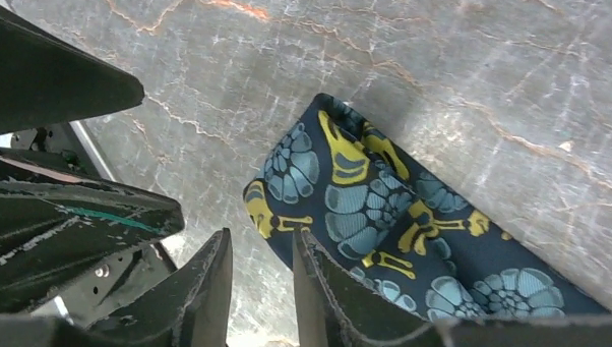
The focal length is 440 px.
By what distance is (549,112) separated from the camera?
202 millimetres

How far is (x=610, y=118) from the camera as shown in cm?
19.1

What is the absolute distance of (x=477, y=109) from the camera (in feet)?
0.707

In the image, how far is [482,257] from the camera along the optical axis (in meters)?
0.205

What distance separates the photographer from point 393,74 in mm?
236

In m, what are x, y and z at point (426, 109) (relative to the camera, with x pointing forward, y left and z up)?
(0.227, -0.059, 0.032)

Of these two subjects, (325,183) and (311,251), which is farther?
(325,183)

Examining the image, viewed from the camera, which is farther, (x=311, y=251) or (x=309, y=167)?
(x=309, y=167)

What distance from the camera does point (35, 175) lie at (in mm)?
115

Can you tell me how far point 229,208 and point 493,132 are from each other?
158 millimetres

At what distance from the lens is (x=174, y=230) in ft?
0.498

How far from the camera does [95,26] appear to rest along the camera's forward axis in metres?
0.362

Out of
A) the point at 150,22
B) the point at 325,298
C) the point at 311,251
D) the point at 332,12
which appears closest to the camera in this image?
the point at 325,298

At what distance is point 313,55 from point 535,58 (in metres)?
0.112

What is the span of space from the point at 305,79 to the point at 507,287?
0.494 ft

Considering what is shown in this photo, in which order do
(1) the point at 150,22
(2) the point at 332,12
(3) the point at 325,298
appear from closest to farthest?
(3) the point at 325,298
(2) the point at 332,12
(1) the point at 150,22

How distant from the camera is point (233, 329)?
274 millimetres

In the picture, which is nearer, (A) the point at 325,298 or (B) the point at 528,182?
(A) the point at 325,298

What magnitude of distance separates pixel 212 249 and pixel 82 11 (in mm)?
345

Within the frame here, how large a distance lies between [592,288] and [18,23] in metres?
0.255

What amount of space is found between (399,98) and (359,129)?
0.085ft

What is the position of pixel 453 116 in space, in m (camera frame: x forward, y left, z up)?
(0.220, -0.071, 0.027)

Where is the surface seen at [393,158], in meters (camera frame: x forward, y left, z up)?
(0.225, -0.043, 0.007)
